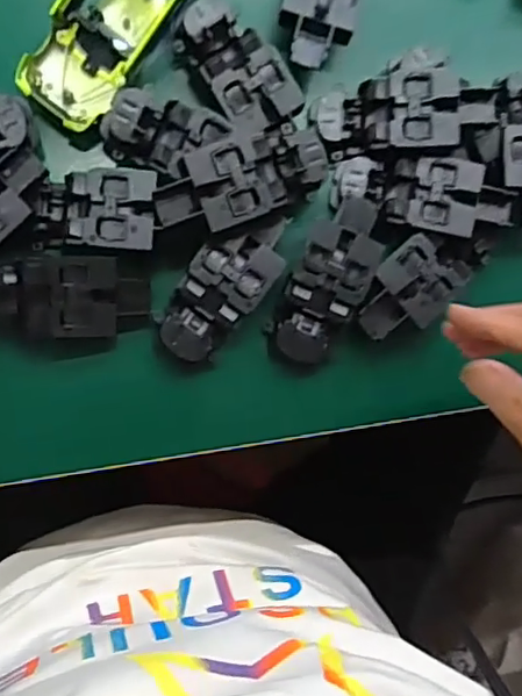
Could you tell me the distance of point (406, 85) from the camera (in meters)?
0.402

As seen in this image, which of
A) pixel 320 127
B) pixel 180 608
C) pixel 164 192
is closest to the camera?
pixel 180 608

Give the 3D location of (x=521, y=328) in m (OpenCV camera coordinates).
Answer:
(0.117, -0.007, 0.319)

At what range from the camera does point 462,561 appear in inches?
34.54

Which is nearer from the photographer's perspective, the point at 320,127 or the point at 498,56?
the point at 320,127

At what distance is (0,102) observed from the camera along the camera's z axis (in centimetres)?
36.9

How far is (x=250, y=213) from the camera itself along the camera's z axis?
0.371 metres

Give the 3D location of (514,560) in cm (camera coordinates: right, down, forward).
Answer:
(30.6, 26.4, 82.3)

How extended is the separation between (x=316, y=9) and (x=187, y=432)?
0.832ft

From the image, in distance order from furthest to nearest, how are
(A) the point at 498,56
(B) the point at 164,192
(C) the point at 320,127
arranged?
(A) the point at 498,56, (C) the point at 320,127, (B) the point at 164,192

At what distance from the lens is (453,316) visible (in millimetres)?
343

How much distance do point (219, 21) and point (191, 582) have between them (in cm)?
30.9

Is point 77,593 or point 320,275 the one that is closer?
point 77,593

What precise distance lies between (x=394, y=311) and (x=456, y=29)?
220 mm

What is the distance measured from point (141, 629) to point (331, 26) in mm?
340

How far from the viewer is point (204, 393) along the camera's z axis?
39.7 centimetres

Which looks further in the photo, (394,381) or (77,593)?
(394,381)

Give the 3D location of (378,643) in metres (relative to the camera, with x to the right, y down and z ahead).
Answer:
(0.049, 0.125, 0.275)

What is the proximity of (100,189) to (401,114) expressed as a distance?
0.176 meters

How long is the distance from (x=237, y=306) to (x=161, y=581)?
0.156 m

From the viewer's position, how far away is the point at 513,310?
0.331 m

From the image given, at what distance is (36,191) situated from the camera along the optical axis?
365mm

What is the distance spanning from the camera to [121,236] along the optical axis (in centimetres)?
36.7
